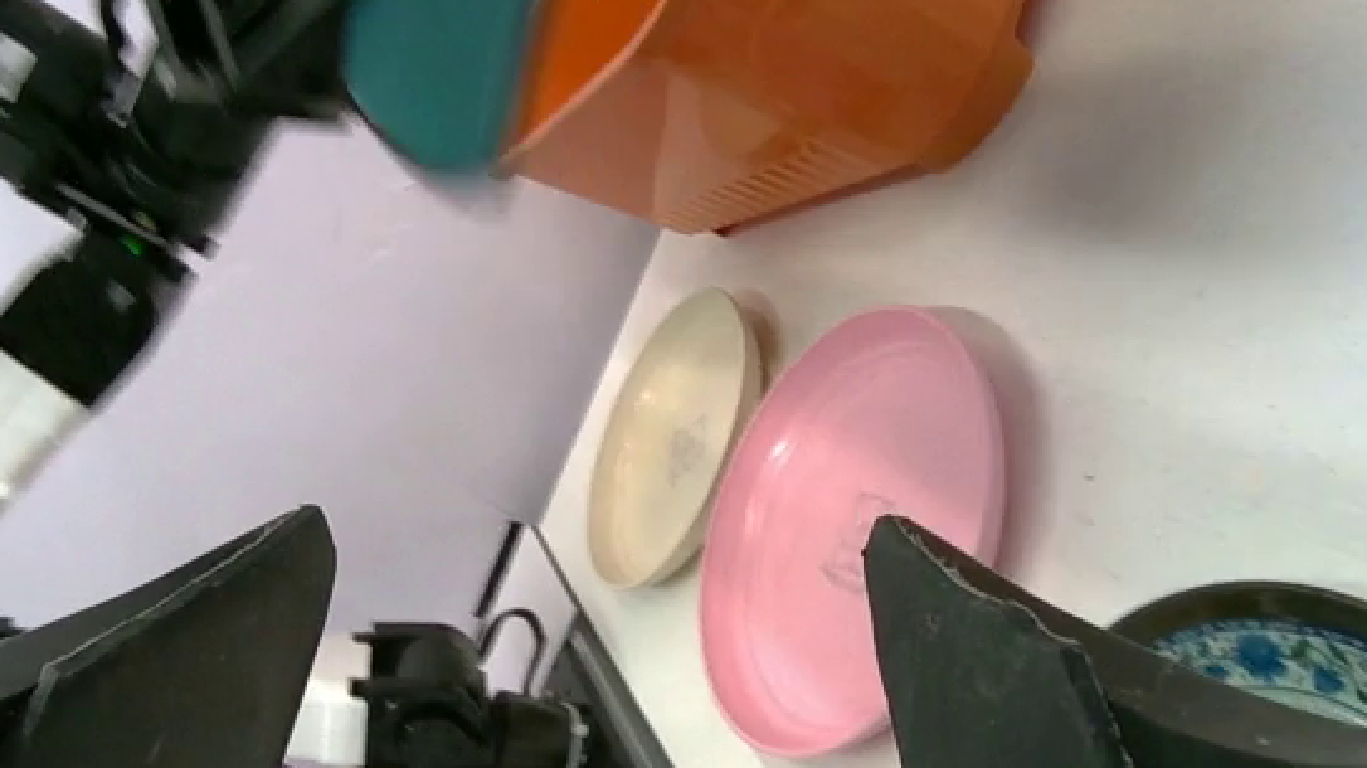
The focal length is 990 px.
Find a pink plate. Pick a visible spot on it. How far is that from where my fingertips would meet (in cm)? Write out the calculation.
Where the fingertips would meet: at (598, 530), depth ≈ 14.9 cm
Pink plate: at (877, 424), depth ≈ 45.8 cm
Forward = object depth − fingertip depth = 45.8 − 14.9 = 30.9 cm
Right of the fingertips ≈ 11.6 cm
Down from the fingertips ≈ -1.5 cm
Total distance = √(forward² + right² + down²) = √(30.9² + 11.6² + (-1.5)²) = 33.0 cm
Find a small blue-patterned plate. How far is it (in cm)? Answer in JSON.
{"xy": [1302, 645], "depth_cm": 24.6}
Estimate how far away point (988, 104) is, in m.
0.45
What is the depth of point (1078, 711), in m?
0.08
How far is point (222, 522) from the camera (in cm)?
83.4
